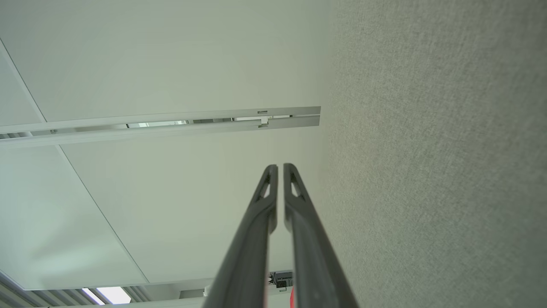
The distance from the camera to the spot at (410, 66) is 7.0 inches.
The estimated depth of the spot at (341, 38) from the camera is 12.8 inches.
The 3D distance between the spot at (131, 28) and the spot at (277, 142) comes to 22.9 inches.
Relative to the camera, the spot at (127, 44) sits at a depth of 24.5 inches.
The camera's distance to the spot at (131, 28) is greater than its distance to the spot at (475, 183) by 18.5 inches.
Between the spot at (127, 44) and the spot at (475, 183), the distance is 32.6 inches.
